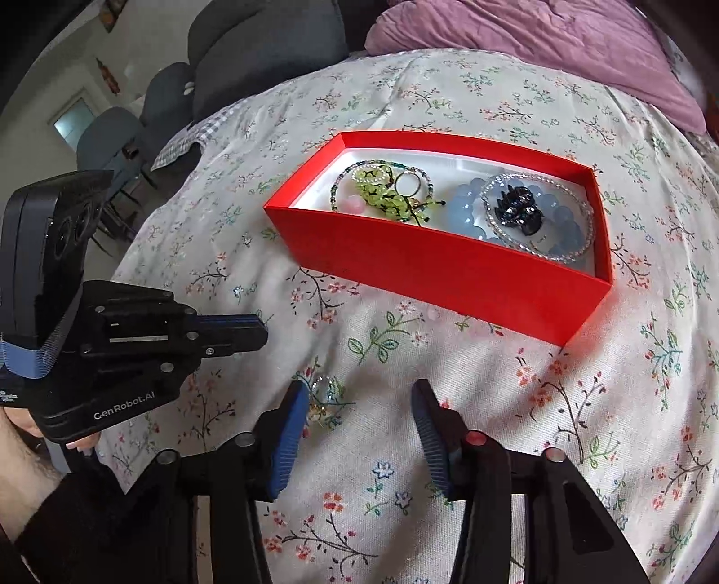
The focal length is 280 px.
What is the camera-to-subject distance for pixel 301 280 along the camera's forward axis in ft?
0.603

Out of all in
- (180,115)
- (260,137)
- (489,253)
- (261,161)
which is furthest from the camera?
(180,115)

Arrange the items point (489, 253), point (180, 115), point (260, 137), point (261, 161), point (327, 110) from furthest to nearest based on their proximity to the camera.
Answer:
point (180, 115) → point (260, 137) → point (327, 110) → point (261, 161) → point (489, 253)

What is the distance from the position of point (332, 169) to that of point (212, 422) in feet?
0.611

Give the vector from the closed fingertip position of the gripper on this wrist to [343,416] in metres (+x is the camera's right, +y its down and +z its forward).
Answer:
(-0.010, 0.015, 0.008)

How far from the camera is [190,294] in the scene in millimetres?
212

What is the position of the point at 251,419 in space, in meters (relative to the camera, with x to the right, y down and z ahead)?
(-0.064, 0.061, 0.147)

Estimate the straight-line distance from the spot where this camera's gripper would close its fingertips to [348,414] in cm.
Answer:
1.8

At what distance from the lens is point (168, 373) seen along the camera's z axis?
98 mm

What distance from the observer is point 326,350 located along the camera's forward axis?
157 mm

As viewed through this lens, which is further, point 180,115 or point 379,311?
point 180,115

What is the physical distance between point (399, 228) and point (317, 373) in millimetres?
90

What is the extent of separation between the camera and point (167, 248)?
282mm

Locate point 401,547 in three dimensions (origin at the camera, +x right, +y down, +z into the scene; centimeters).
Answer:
(1.9, 10.6, 9.3)

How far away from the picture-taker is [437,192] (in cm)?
14.4

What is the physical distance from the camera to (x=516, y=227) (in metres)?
0.118

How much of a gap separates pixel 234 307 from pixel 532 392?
0.197m

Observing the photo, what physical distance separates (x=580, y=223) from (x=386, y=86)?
1.094 feet

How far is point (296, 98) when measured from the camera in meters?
0.373

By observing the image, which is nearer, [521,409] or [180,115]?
[521,409]

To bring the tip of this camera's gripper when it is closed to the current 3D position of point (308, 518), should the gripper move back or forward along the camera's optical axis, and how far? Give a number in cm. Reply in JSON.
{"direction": "back", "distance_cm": 1.8}

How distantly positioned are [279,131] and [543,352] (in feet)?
1.415

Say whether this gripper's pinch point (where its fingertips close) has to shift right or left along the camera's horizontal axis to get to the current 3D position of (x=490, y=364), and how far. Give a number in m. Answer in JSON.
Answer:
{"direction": "right", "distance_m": 0.063}

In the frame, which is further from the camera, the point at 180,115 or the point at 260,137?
the point at 180,115

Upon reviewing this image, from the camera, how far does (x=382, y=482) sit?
0.116 m

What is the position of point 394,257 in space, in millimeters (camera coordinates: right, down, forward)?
(16, -28, 130)

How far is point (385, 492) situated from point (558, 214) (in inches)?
6.43
